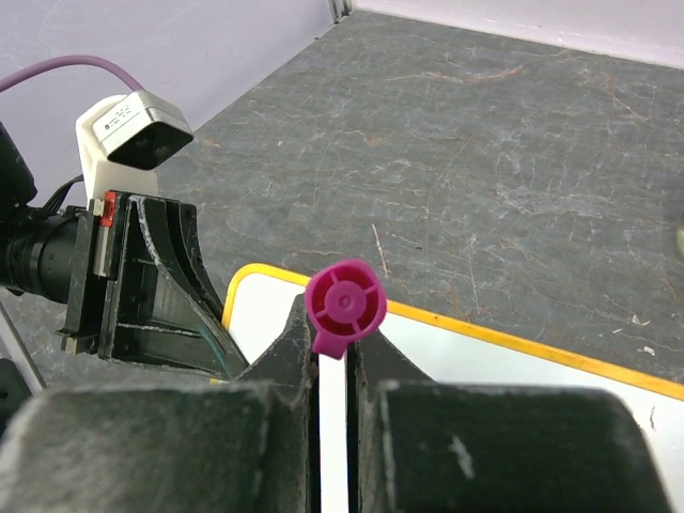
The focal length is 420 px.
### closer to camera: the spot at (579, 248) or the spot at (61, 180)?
The spot at (579, 248).

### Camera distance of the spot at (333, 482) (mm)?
226 mm.

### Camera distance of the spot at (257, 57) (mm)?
719 mm.

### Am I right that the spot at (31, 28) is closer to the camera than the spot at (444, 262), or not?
No.

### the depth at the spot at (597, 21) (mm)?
519 mm.

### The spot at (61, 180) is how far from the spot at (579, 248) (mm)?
646 mm.

